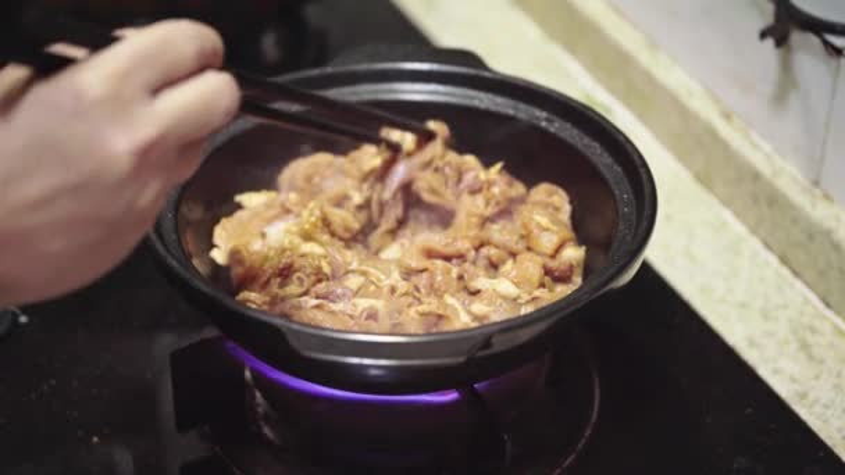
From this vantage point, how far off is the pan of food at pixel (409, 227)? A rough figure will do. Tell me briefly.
It's 0.87 meters away.
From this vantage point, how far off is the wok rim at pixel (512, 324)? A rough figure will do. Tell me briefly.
It's 0.69 meters away.
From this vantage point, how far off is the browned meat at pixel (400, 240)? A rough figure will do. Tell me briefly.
It's 0.86 meters away.
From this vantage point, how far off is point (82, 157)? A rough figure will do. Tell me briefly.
It's 0.60 meters away.
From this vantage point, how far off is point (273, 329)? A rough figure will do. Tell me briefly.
It's 0.69 meters away.
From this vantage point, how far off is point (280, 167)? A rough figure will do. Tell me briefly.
It's 0.89 meters away.
